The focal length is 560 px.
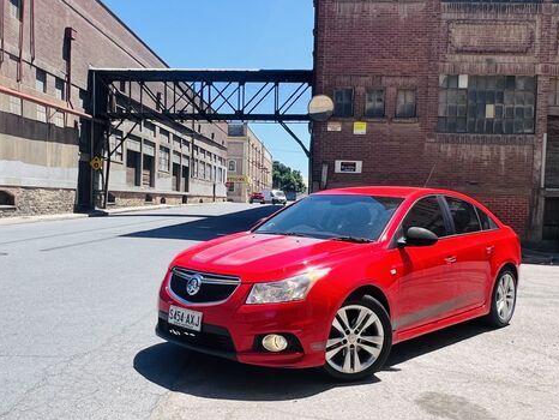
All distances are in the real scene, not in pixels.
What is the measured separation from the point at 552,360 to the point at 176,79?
28578 millimetres

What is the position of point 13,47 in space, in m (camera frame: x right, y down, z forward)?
(-12.00, -7.33, 25.58)

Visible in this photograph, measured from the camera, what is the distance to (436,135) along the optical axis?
19336mm

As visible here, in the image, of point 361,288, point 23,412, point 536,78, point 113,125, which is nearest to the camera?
point 23,412

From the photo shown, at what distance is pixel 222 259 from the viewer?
450 cm

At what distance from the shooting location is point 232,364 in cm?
478

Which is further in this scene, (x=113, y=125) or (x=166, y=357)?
(x=113, y=125)

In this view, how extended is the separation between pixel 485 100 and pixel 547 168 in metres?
3.34

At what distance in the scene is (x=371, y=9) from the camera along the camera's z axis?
19.6 meters

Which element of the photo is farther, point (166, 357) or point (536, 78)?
point (536, 78)

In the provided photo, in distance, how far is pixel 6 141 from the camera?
24647 millimetres

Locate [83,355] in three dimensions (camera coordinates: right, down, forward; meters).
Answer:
(-1.72, 1.28, 4.86)

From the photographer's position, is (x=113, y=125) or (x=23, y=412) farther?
(x=113, y=125)

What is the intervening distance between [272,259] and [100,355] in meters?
1.85

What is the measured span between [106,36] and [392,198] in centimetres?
3587

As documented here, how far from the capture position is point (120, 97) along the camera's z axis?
36.7 metres

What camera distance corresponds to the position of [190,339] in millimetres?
4360

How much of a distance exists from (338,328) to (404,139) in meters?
16.1

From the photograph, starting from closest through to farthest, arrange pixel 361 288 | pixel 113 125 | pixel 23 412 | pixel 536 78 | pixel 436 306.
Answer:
pixel 23 412 → pixel 361 288 → pixel 436 306 → pixel 536 78 → pixel 113 125

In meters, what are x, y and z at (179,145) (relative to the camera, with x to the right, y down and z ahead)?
(-9.67, -6.17, 54.21)

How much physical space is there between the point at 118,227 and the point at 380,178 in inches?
393

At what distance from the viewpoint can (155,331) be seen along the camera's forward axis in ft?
17.1

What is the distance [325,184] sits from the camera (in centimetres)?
1969
